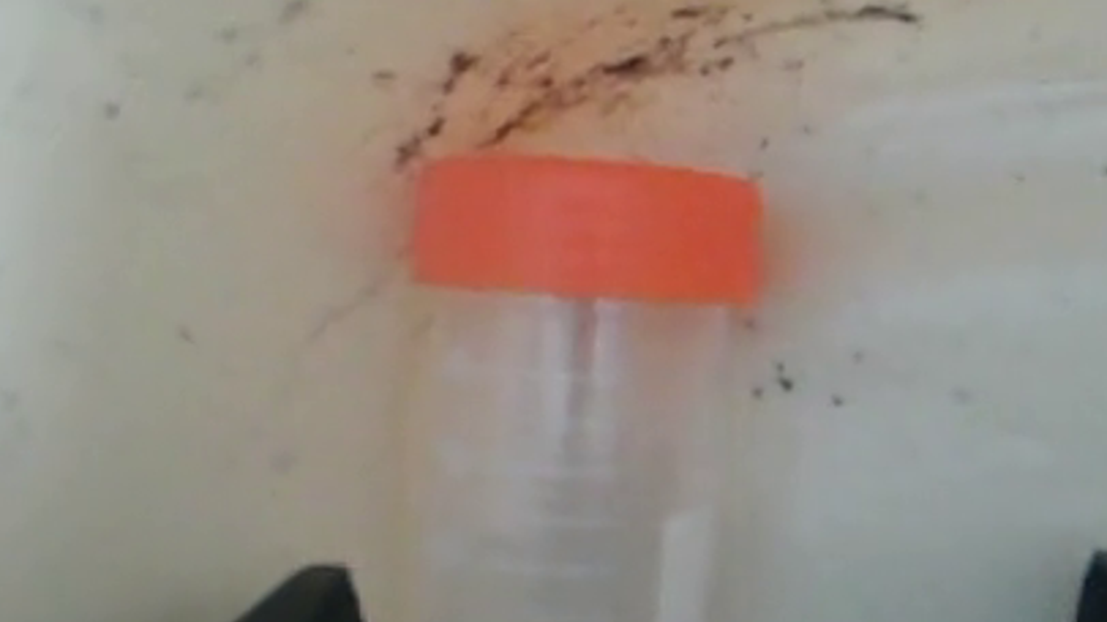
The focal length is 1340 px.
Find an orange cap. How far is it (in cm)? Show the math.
Pixel: (576, 227)
Edge pixels: (414, 216), (757, 239)
Size in pixels = sqrt((757 - 414)^2 + (239 - 216)^2) = 344 px
Real size ≈ 3.3 cm
Distance = focal length * real size / size in pixels = 1340 * 3.3 / 344 = 12.9 cm
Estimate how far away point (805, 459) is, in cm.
13.7
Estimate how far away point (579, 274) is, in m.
0.12
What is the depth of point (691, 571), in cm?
14.0
